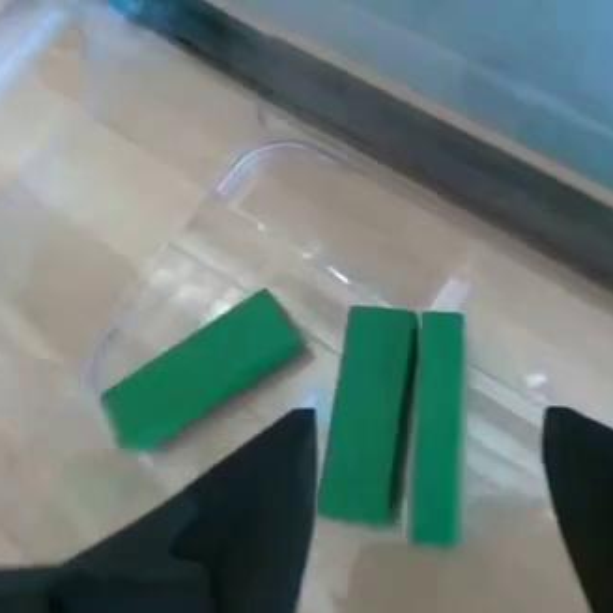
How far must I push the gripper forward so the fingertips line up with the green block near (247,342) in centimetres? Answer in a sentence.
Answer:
The gripper's remaining advance to be level with the green block near (247,342) is 10.6 cm.
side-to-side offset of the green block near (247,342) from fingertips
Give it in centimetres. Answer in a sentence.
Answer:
Measured sideways from the fingers, the position of the green block near (247,342) is 5.7 cm left.
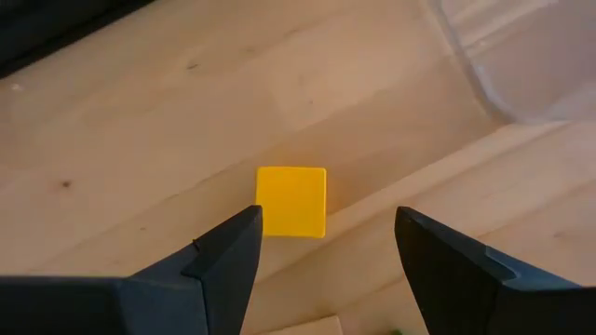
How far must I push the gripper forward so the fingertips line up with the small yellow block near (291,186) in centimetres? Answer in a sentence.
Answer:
The gripper's remaining advance to be level with the small yellow block near (291,186) is 3.0 cm.
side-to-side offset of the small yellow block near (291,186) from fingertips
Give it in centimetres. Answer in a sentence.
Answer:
Measured sideways from the fingers, the position of the small yellow block near (291,186) is 1.5 cm left.
